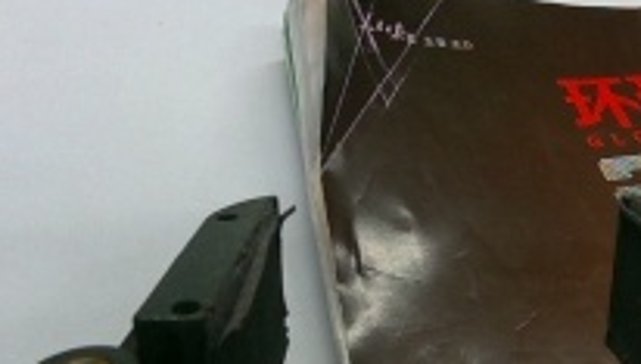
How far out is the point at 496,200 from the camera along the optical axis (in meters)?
0.147

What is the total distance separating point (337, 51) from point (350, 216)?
1.66 inches

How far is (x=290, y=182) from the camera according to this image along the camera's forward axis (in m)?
0.160

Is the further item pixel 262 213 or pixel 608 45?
pixel 608 45

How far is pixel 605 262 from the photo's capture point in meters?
0.137

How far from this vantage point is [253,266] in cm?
8.5

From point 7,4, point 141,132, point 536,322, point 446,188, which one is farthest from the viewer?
point 7,4

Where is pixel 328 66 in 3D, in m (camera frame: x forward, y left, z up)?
(0.159, -0.002, 0.027)

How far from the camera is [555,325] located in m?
0.127

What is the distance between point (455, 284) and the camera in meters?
0.133

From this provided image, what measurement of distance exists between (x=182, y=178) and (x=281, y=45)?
0.056 meters

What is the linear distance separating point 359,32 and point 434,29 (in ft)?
0.083

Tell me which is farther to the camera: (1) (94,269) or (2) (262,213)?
(1) (94,269)

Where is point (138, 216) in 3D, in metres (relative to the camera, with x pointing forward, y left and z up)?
(0.153, 0.039, -0.008)

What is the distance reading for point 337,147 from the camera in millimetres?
153

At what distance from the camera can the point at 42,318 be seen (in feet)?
0.444

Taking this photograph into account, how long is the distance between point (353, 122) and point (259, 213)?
0.220ft

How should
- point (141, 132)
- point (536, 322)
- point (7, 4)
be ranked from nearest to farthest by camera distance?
point (536, 322) → point (141, 132) → point (7, 4)

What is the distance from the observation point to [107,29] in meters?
0.200

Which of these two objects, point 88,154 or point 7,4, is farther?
point 7,4

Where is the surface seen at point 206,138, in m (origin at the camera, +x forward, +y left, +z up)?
(0.170, 0.027, 0.011)
